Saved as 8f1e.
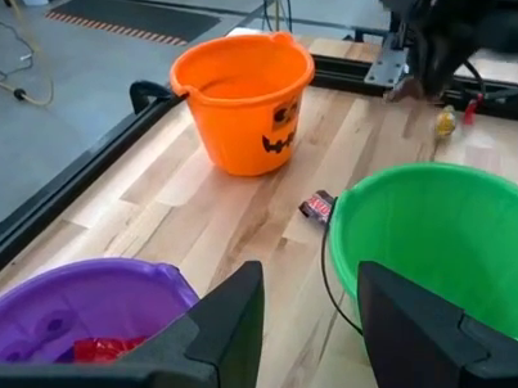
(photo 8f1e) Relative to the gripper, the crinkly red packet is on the left.
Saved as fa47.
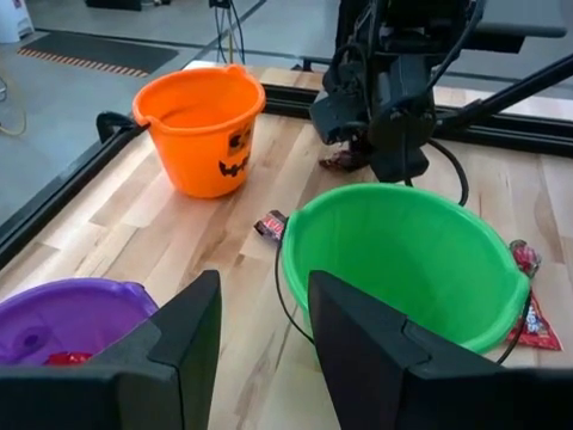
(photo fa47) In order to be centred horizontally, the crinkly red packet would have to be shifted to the left.
